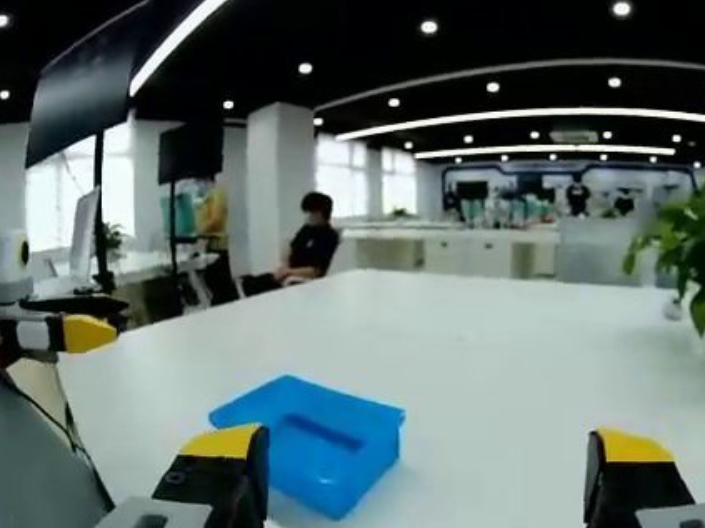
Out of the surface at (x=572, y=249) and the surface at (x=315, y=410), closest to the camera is the surface at (x=315, y=410).
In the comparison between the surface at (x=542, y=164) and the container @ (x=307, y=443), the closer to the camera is the container @ (x=307, y=443).
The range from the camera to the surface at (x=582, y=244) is 1.50 m.
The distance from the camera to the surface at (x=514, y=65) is 3.10 m.
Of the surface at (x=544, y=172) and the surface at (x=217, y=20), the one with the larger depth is the surface at (x=544, y=172).
